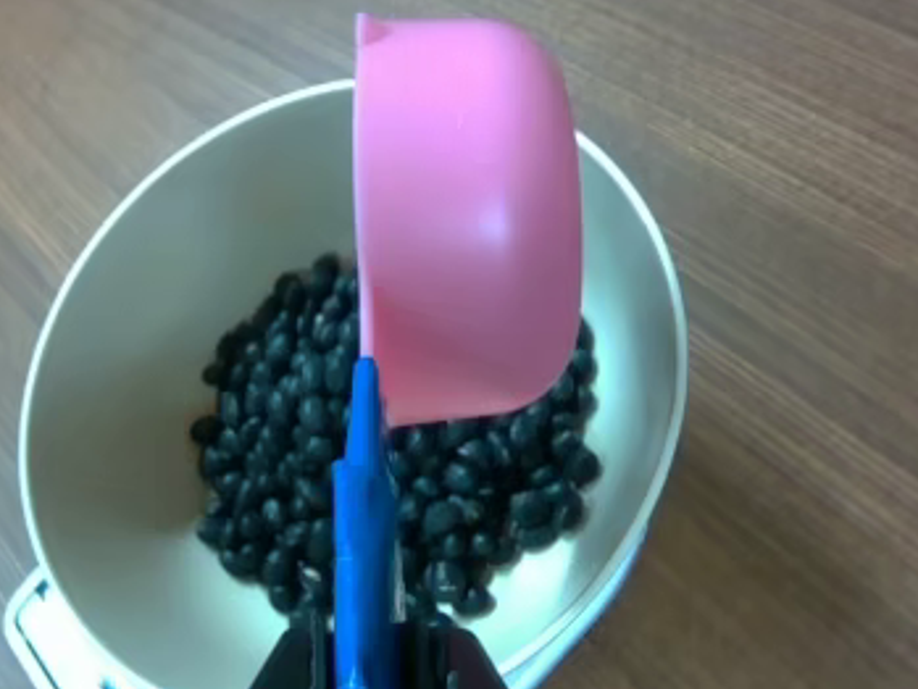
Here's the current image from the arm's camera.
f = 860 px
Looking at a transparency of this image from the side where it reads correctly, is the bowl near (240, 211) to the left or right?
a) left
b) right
a
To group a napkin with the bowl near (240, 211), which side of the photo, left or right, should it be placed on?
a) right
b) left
b
